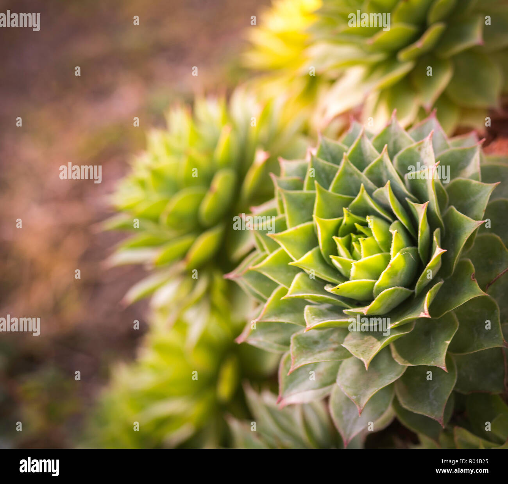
Could you tell me how far apart the pointed succulent leaf seen at [426, 389] and the thick fleshy leaf seen at [372, 341] really are? Roughly is fine.
roughly 19mm
Check which of the thick fleshy leaf seen at [372, 341] and the spot at pixel [182, 139] is farther from the camera.
the spot at pixel [182, 139]
At what distance from the camera does the spot at pixel [411, 301] appear? Roughly is fine.
roughly 161mm
How far away does the pointed succulent leaf seen at [426, 389] sit from the point where this was shot? Roughly is fine.
roughly 161mm
